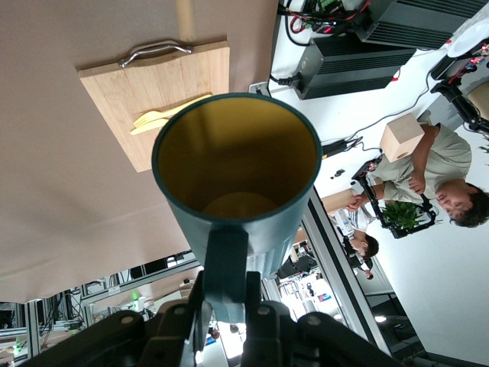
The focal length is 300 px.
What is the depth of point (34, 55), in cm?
40.4
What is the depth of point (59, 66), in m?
0.431
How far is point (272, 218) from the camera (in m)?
0.130
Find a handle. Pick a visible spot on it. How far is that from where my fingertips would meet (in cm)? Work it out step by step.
Where the fingertips would meet: pixel (228, 298), depth ≈ 16.4 cm
Handle: pixel (157, 47), depth ≈ 45.5 cm
Forward = object depth − fingertip depth = 45.5 − 16.4 = 29.1 cm
Right of the fingertips ≈ -12.9 cm
Down from the fingertips ≈ -27.7 cm
Straight-line distance = √(forward² + right² + down²) = √(29.1² + (-12.9)² + (-27.7)²) = 42.2 cm
